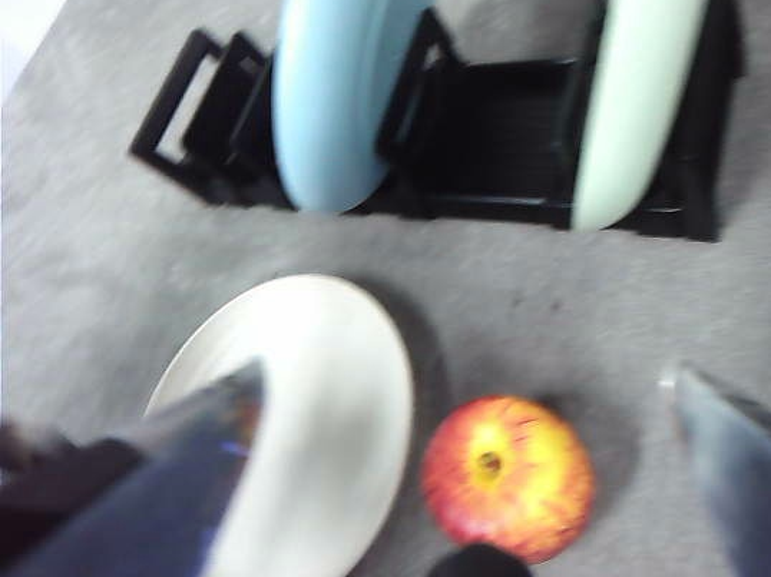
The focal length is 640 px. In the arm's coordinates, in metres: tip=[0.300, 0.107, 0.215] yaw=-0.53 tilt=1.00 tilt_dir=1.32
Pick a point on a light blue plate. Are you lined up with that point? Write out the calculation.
Light blue plate: at (353, 50)
Where the gripper would land, going straight down: (644, 539)
Offset right in the picture ~ -0.079 m
Offset up in the picture ~ 0.189 m
Picture right, in the arm's axes = (cos(yaw), sin(yaw)) = (cos(-0.53), sin(-0.53)) = (0.863, -0.506)
Picture up, in the arm's axes = (-sin(yaw), cos(yaw)) = (0.506, 0.863)
Move = offset right * picture right + offset up * picture up = -0.079 * (0.863, -0.506) + 0.189 * (0.506, 0.863) = (0.027, 0.203) m
Goal = tip + move = (0.300, 0.107) + (0.027, 0.203) = (0.327, 0.310) m
Distance to move = sqrt(0.027**2 + 0.203**2) = 0.205 m
Lined up (within 0.02 m)? 0.205 >= 0.02, so no
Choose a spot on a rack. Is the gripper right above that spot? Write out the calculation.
Rack: at (489, 143)
Where the gripper would land, going straight down: (644, 539)
Offset right in the picture ~ -0.065 m
Offset up in the picture ~ 0.244 m
Picture right, in the arm's axes = (cos(yaw), sin(yaw)) = (cos(-0.53), sin(-0.53)) = (0.863, -0.506)
Picture up, in the arm's axes = (-sin(yaw), cos(yaw)) = (0.506, 0.863)
Move = offset right * picture right + offset up * picture up = -0.065 * (0.863, -0.506) + 0.244 * (0.506, 0.863) = (0.067, 0.243) m
Goal = tip + move = (0.300, 0.107) + (0.067, 0.243) = (0.367, 0.350) m
Distance to move = sqrt(0.067**2 + 0.243**2) = 0.252 m
Lined up (within 0.02 m)? 0.252 >= 0.02, so no
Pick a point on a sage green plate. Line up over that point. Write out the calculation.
Sage green plate: at (645, 56)
Where the gripper would land, going straight down: (644, 539)
Offset right in the picture ~ 0.045 m
Offset up in the picture ~ 0.118 m
Picture right, in the arm's axes = (cos(yaw), sin(yaw)) = (cos(-0.53), sin(-0.53)) = (0.863, -0.506)
Picture up, in the arm's axes = (-sin(yaw), cos(yaw)) = (0.506, 0.863)
Move = offset right * picture right + offset up * picture up = 0.045 * (0.863, -0.506) + 0.118 * (0.506, 0.863) = (0.099, 0.079) m
Goal = tip + move = (0.300, 0.107) + (0.099, 0.079) = (0.399, 0.186) m
Distance to move = sqrt(0.099**2 + 0.079**2) = 0.127 m
Lined up before the move (within 0.02 m)? 0.127 >= 0.02, so no
